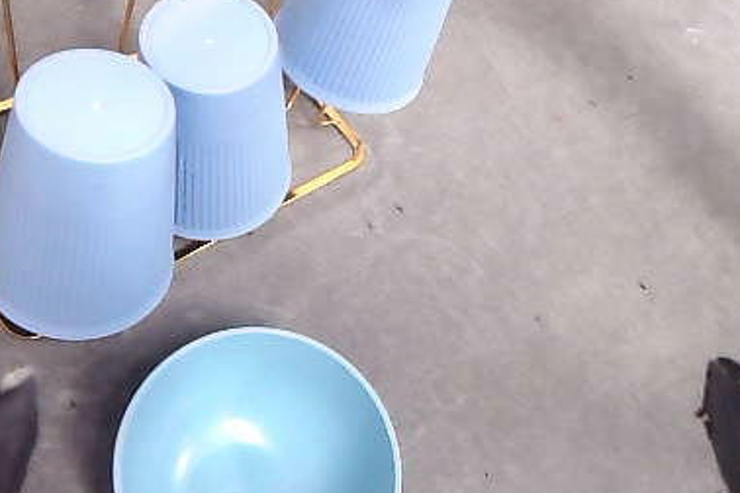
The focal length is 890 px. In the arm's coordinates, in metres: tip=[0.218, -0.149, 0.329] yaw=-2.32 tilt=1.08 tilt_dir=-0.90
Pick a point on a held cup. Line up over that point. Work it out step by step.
Held cup: pixel (369, 8)
Where the gripper would land: below the image
Error right in the image ~ 0.037 m
Error up in the image ~ 0.267 m
Image right, in the arm's axes = (cos(yaw), sin(yaw)) = (cos(-2.32), sin(-2.32)) = (-0.681, -0.732)
Image up, in the arm's axes = (-sin(yaw), cos(yaw)) = (0.732, -0.681)
Move = error right * image right + error up * image up = 0.037 * (-0.681, -0.732) + 0.267 * (0.732, -0.681) = (0.170, -0.209) m
New position = tip + move = (0.218, -0.149) + (0.170, -0.209) = (0.388, -0.358) m
Distance to move = sqrt(0.170**2 + (-0.209)**2) = 0.269 m
Lined up before the move (within 0.02 m)? 0.269 >= 0.02, so no
